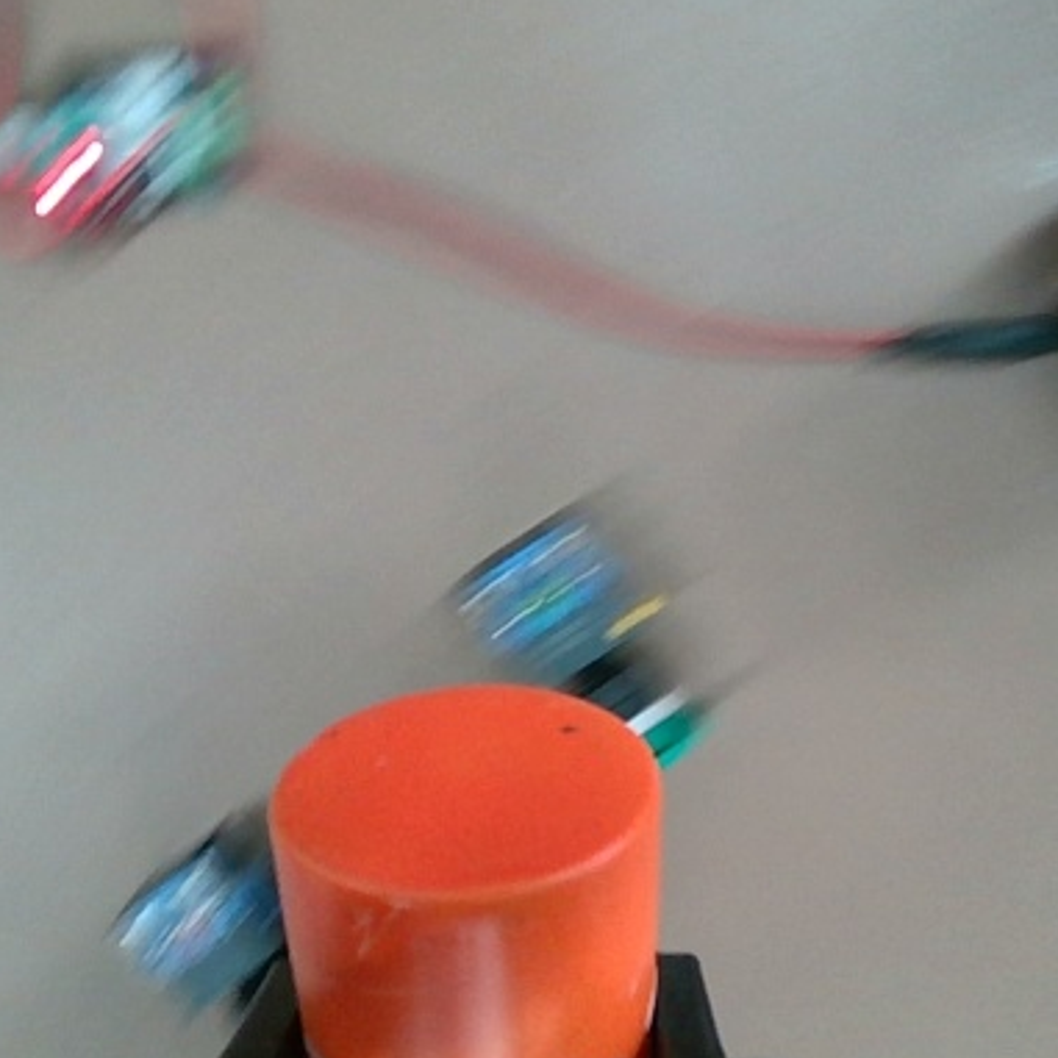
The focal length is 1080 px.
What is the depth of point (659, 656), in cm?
33.6
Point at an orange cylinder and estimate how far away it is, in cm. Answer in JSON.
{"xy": [465, 831], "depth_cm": 12.1}
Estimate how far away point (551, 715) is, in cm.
14.2
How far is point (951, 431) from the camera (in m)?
0.320
